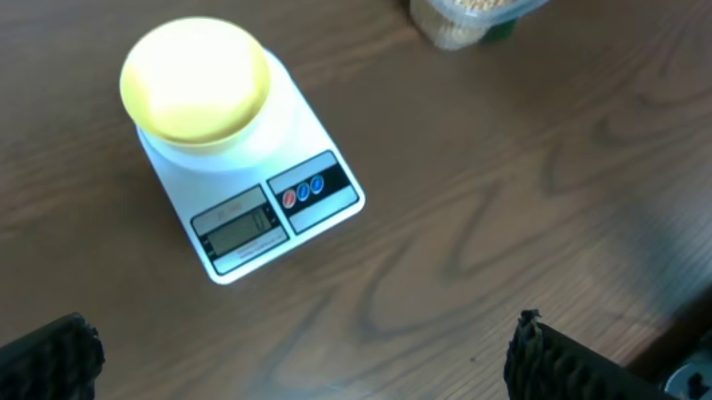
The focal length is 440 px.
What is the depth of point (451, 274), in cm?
39.0
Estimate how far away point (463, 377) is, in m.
0.359
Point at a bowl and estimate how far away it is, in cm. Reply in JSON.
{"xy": [194, 81], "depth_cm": 39.0}
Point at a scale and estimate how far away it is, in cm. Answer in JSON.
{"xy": [278, 205], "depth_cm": 38.0}
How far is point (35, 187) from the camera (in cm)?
38.5
